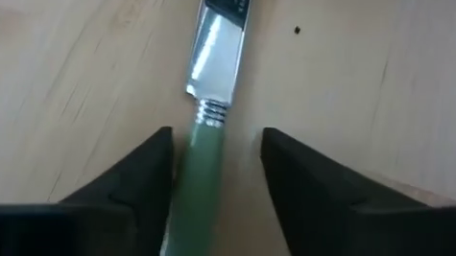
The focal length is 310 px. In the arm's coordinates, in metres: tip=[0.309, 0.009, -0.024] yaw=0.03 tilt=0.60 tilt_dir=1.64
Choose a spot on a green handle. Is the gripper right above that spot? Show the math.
Green handle: pixel (198, 188)
Going straight down, the gripper lands at: (219, 140)
Offset right in the picture ≈ -0.007 m
Offset up in the picture ≈ -0.015 m
Picture right, in the arm's axes = (cos(yaw), sin(yaw)) = (cos(0.03), sin(0.03)) = (1.000, 0.030)
Picture up, in the arm's axes = (-sin(yaw), cos(yaw)) = (-0.030, 1.000)
Move = offset right * picture right + offset up * picture up = -0.007 * (1.000, 0.030) + (-0.015) * (-0.030, 1.000) = (-0.007, -0.015) m
New position = tip + move = (0.309, 0.009) + (-0.007, -0.015) = (0.302, -0.006) m
Distance to move = sqrt((-0.007)^2 + (-0.015)^2) = 0.017 m
Lined up (within 0.02 m)? 0.017 < 0.02, so yes
